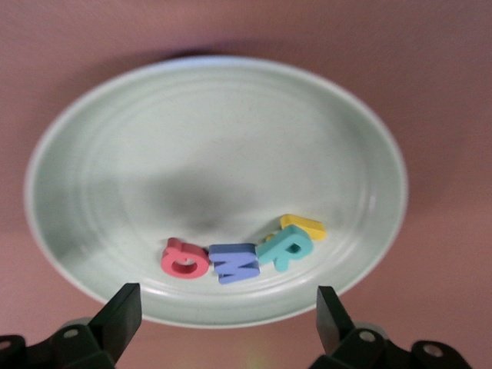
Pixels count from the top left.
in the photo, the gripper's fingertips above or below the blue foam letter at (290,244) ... below
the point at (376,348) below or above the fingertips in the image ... below
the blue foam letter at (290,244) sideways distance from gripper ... right: 3.7 cm
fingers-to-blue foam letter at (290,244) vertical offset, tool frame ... up: 2.5 cm
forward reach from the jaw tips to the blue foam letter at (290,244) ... 2.4 cm
